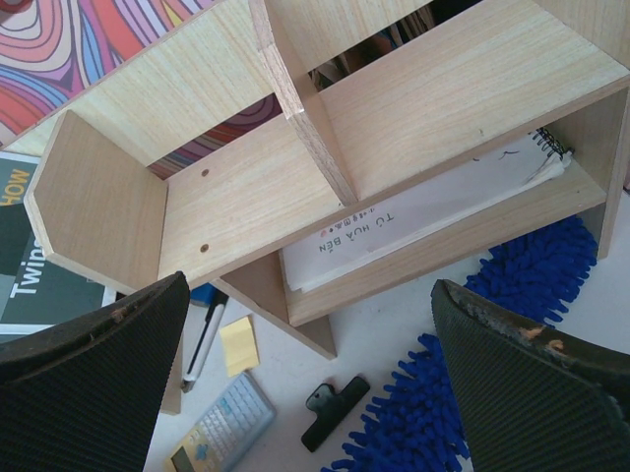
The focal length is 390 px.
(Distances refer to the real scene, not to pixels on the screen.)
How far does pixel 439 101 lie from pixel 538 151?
12.9 centimetres

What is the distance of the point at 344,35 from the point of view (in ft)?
1.059

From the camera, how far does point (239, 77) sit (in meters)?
0.329

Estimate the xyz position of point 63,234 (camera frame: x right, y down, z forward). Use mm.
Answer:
(-177, -4, 273)

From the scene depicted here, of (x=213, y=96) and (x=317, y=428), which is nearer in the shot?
(x=213, y=96)

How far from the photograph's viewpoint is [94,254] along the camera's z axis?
29.2 centimetres

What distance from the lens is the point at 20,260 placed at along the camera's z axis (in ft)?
0.957

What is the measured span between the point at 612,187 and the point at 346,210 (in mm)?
227

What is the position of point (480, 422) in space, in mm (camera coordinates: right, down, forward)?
(46, 51, 108)

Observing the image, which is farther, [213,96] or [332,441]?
[332,441]

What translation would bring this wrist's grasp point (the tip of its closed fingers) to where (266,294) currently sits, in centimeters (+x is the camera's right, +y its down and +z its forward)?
(-4.5, 3.6, 23.2)

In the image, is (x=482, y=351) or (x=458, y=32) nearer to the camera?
(x=482, y=351)

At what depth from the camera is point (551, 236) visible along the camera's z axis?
405mm

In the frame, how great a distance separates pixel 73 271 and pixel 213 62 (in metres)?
0.200

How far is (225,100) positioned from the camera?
0.345 metres

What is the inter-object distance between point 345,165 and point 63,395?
24.4cm

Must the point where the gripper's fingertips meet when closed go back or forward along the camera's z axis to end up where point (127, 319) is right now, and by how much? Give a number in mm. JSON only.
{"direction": "back", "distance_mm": 47}

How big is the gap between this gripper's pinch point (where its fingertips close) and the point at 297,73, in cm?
16.9

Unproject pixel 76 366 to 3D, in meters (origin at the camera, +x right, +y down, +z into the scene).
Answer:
(-0.049, 0.026, 0.080)

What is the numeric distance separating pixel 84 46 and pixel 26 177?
1.266 ft

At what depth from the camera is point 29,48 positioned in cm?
59.1

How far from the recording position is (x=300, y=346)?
525 millimetres

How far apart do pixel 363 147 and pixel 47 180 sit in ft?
0.768

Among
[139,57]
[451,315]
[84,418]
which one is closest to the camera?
[84,418]

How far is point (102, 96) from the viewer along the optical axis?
32.0cm

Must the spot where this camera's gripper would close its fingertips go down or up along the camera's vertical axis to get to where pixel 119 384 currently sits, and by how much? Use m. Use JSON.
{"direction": "down", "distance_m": 0.019}

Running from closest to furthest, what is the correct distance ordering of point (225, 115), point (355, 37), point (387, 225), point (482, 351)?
point (482, 351)
point (355, 37)
point (225, 115)
point (387, 225)
